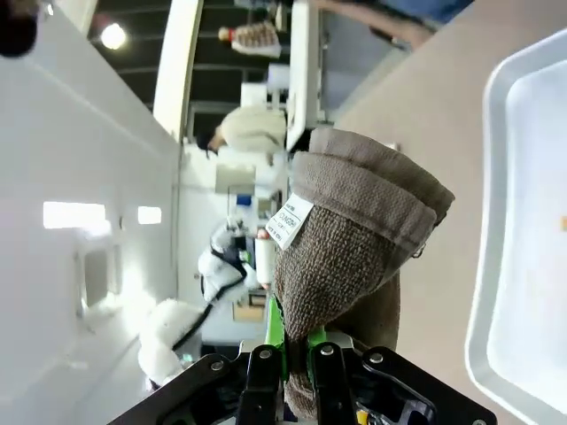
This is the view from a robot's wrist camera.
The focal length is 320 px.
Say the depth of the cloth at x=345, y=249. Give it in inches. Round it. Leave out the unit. 4
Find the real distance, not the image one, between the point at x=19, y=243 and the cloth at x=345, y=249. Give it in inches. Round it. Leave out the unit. 88
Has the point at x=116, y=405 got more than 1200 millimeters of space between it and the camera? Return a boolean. true
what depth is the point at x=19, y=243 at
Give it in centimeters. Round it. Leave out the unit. 156
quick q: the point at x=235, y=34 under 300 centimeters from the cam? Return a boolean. false
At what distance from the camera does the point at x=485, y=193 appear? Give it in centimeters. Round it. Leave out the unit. 30
